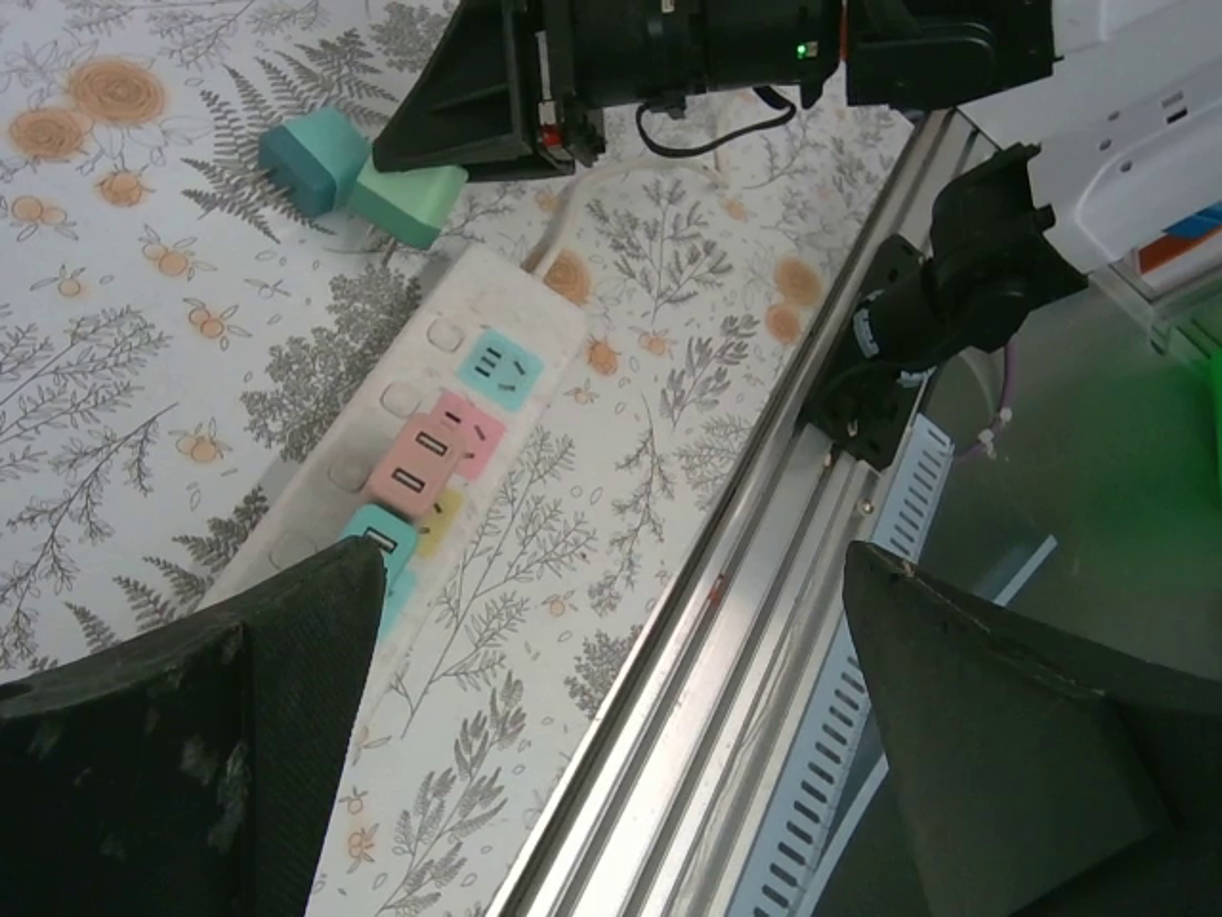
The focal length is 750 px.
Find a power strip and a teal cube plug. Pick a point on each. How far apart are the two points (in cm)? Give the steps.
Power strip: at (489, 323), depth ≈ 37.3 cm
Teal cube plug: at (409, 205), depth ≈ 35.8 cm
Offset across the image ≈ 6.6 cm
Depth offset = 37.3 − 35.8 = 1.5 cm
Distance = √(offset across the image² + depth offset²) = √(6.6² + 1.5²) = 6.8 cm
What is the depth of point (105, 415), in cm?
31.7
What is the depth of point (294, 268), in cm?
37.4
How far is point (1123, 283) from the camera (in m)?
0.70
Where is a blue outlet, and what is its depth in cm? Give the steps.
Location: (503, 371)
Edges: (472, 352), (530, 389)
Apparent size = √((530 − 472)² + (389 − 352)²) = 69 px
Real size ≈ 3.3 cm
Depth = focal length × real size / apparent size = 750 × 3.3 / 69 = 35.9 cm
